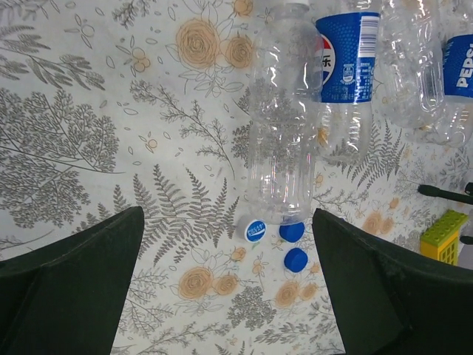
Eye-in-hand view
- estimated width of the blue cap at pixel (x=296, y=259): 0.03 metres
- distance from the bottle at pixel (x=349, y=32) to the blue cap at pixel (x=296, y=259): 0.26 metres
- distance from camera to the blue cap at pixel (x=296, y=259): 0.37 metres
